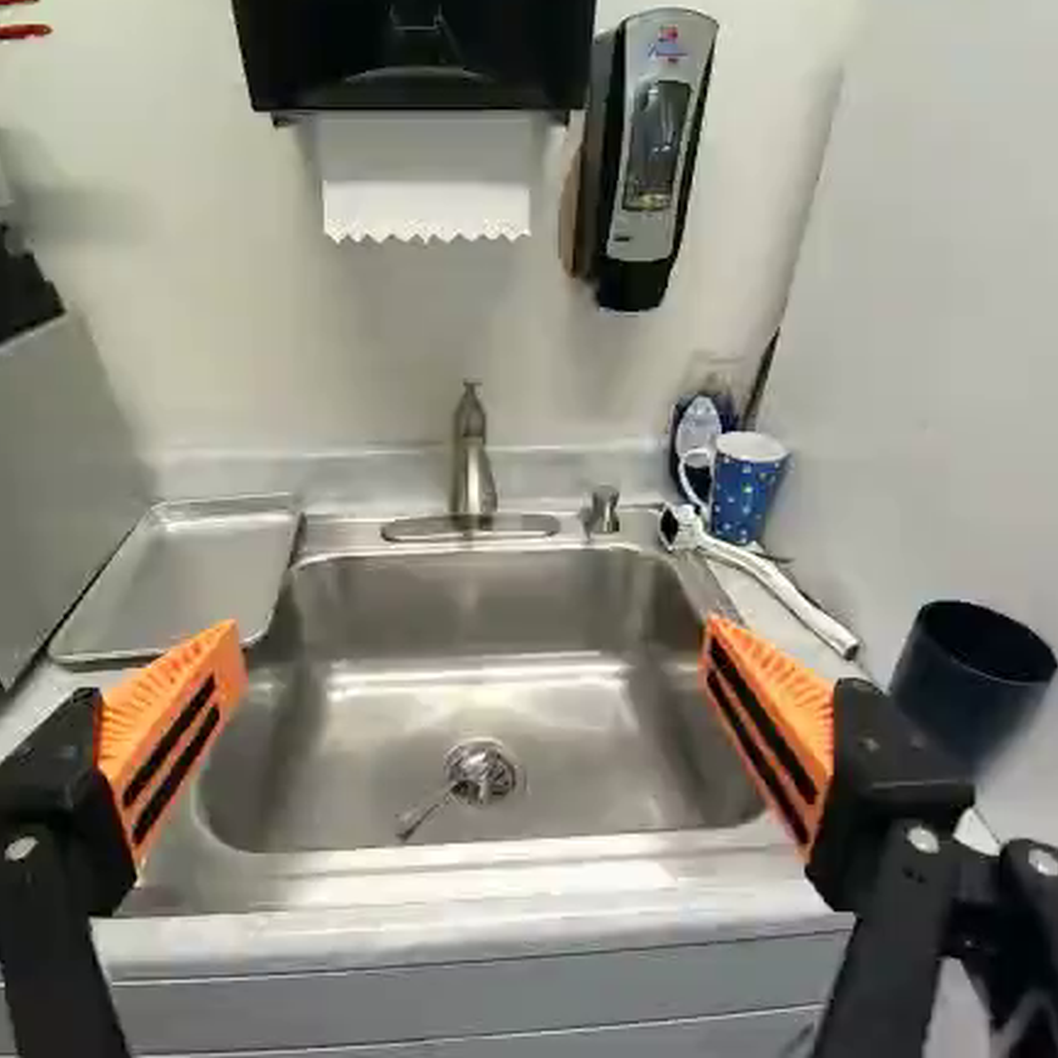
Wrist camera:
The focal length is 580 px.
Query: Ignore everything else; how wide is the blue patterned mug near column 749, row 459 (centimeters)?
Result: 7.7 cm
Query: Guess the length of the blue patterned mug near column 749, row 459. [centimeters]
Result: 14.4 cm
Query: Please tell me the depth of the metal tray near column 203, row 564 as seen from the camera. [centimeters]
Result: 80.6 cm
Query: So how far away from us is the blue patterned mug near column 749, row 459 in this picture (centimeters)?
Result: 74.0 cm
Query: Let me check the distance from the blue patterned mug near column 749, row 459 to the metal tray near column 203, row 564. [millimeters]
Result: 742 mm
